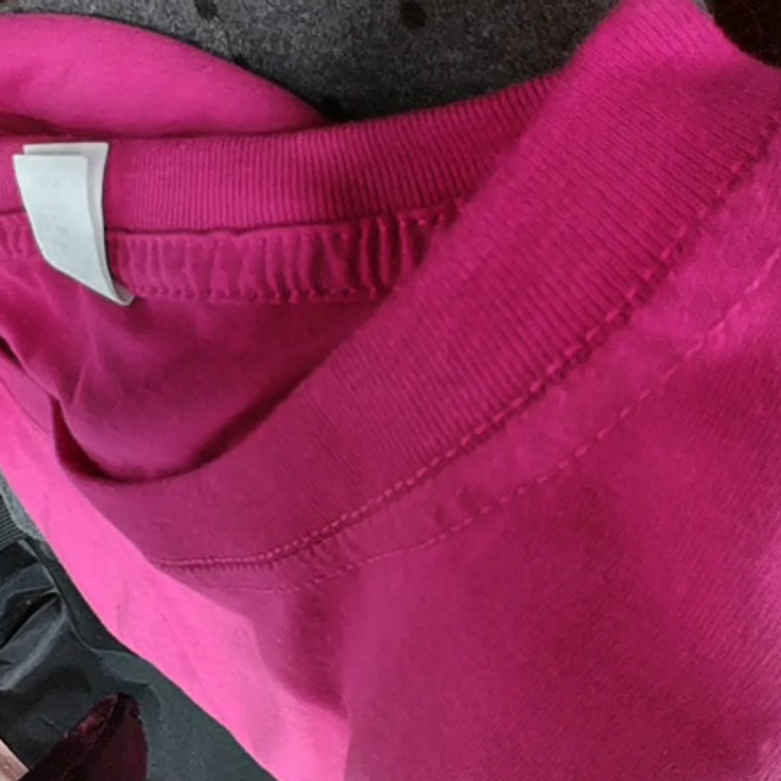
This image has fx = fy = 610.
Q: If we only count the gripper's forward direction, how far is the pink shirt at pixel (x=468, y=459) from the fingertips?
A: 1.3cm
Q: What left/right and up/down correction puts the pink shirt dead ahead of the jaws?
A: 2.1cm right, 4.5cm up
